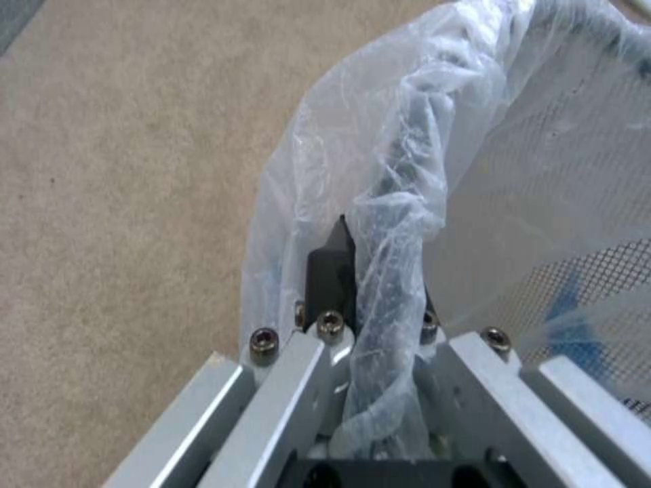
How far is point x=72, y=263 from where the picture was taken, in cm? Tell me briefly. The depth is 41.4 centimeters.
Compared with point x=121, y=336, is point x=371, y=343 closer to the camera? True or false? true
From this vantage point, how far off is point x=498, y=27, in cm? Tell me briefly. Around 12.2 centimeters.
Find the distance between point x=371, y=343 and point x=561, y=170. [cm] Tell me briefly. Estimated: 16.5 centimeters.
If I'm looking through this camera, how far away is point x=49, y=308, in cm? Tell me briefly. 39.2 centimeters or so.
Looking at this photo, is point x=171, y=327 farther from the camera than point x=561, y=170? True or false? true
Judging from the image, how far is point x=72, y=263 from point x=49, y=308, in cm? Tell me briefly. ~4.7 centimeters
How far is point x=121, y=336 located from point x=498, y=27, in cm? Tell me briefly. Around 42.2 centimeters.
